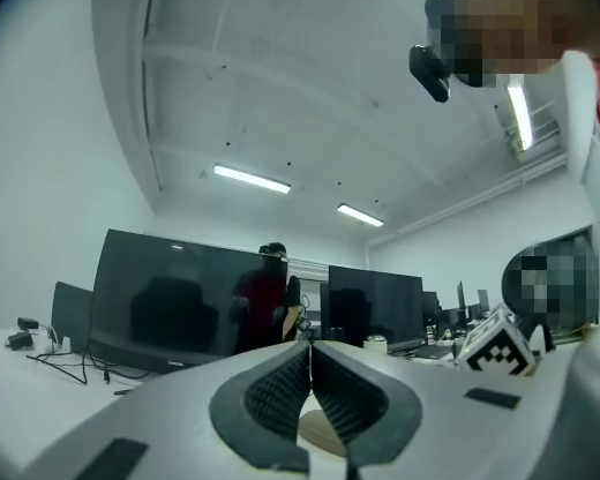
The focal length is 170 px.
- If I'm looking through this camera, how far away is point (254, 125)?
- It's 2.13 m away.
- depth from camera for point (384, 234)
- The camera is 3.82 m from point (384, 234).
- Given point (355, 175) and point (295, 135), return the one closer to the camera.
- It's point (295, 135).
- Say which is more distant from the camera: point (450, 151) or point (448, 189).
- Point (448, 189), by depth.
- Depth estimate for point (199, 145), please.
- Close to 2.38 m.
